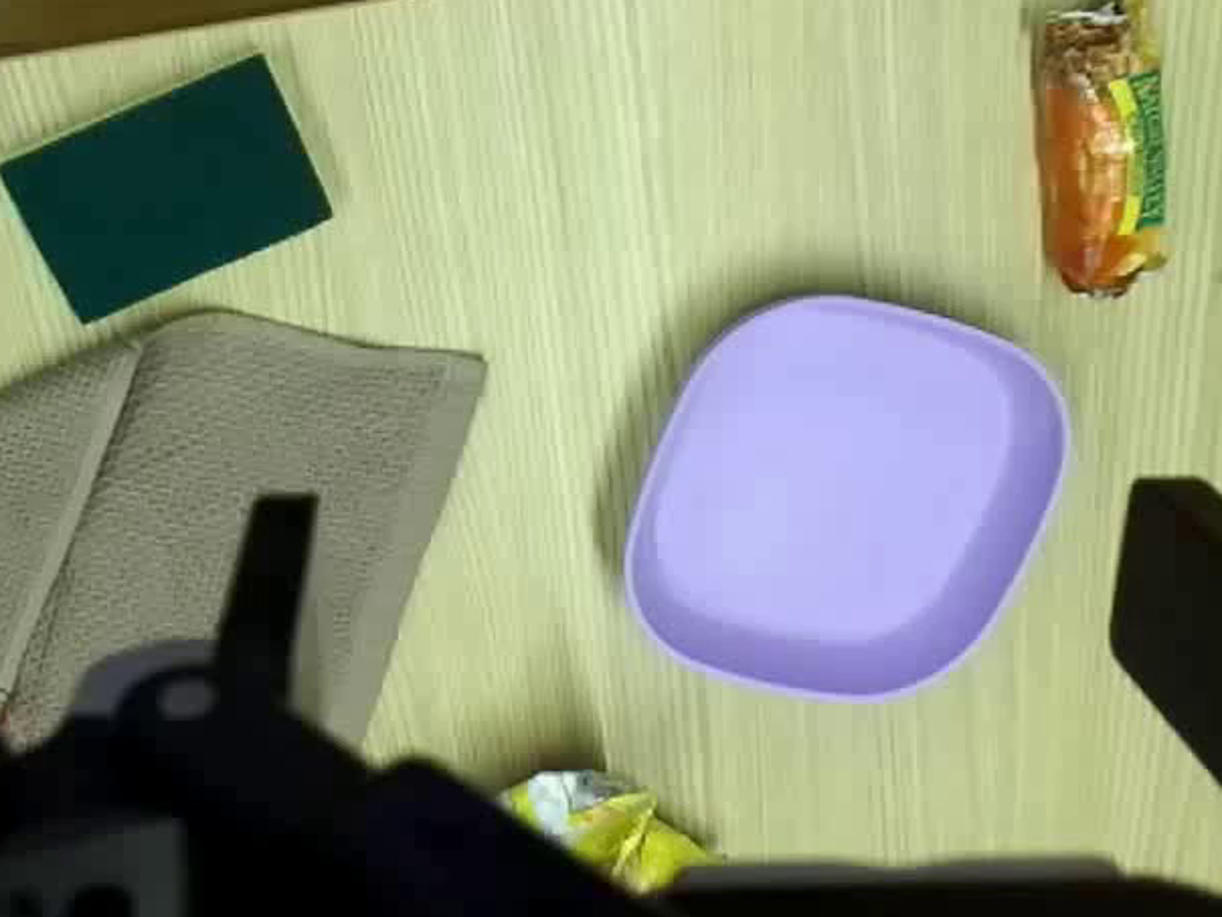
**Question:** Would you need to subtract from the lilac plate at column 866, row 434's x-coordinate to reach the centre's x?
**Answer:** yes

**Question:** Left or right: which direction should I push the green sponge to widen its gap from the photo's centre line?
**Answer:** left

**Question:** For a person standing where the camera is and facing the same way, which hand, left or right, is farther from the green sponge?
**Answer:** right

